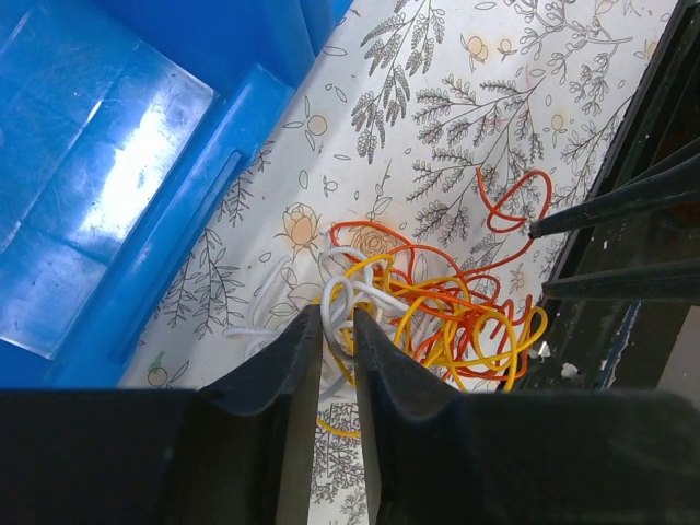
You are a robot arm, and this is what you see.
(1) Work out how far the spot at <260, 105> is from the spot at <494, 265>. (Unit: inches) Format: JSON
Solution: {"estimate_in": 6.5}
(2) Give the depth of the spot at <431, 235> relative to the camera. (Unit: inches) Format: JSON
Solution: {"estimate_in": 8.9}
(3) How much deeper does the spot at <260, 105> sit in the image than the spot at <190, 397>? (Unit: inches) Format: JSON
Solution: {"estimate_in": 3.9}
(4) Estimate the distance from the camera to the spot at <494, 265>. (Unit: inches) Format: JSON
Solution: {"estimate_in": 9.5}
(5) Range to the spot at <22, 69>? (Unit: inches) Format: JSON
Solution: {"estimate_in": 6.0}
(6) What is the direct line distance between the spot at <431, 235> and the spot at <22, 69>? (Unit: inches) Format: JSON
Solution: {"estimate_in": 7.3}
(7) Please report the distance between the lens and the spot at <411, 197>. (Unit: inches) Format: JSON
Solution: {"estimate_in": 8.6}
